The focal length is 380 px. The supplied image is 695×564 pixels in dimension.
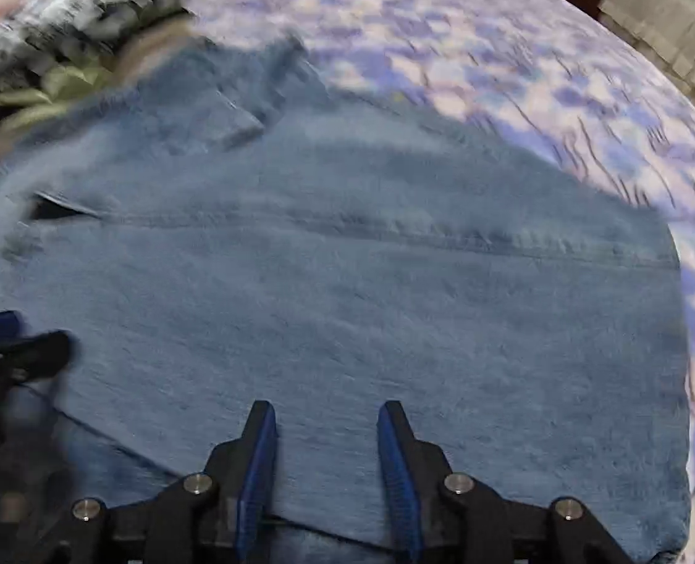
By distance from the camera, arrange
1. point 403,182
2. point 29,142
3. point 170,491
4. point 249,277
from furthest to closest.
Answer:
point 29,142
point 403,182
point 249,277
point 170,491

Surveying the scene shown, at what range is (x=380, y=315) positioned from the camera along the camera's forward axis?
0.495 feet

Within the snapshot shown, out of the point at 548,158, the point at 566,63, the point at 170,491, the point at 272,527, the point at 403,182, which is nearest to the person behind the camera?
the point at 170,491

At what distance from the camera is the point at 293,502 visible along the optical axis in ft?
0.361

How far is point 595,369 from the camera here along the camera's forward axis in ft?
0.418

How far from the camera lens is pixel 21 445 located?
0.367ft

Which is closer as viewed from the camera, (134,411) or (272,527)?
(272,527)

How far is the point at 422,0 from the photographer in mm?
482

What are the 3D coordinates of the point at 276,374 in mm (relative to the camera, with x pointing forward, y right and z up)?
(137, -27, -35)

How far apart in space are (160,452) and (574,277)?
19.2cm

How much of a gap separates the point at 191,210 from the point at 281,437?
12.7cm

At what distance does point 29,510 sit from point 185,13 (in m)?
0.533

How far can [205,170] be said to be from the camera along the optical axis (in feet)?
0.687

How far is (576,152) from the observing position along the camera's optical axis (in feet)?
0.742

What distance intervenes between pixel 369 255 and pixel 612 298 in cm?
11.8

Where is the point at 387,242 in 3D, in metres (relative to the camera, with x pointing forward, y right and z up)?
(0.173, 0.018, 0.018)

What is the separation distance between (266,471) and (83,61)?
0.365 meters

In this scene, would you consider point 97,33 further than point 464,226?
Yes

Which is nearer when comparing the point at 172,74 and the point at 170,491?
the point at 170,491

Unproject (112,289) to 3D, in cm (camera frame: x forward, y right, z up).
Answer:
(16.2, -11.7, -0.2)

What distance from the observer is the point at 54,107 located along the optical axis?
0.244 metres

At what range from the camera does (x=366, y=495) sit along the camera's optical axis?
0.111 metres

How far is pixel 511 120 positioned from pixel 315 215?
17.7 centimetres
